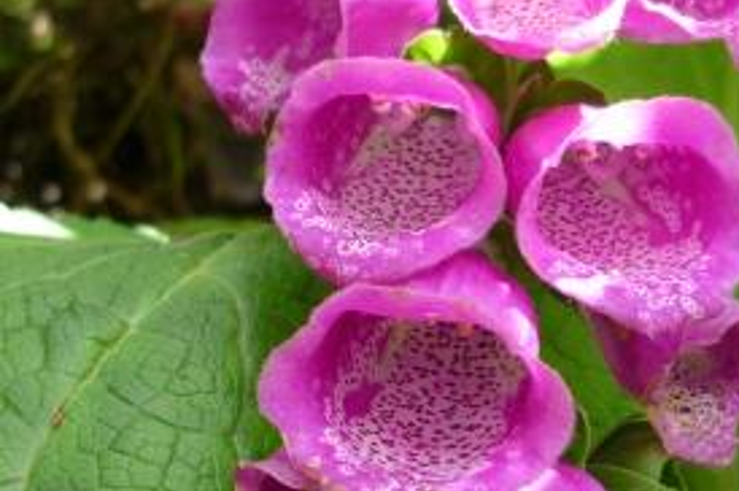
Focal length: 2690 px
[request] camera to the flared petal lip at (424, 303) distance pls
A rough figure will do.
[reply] 0.29 meters.
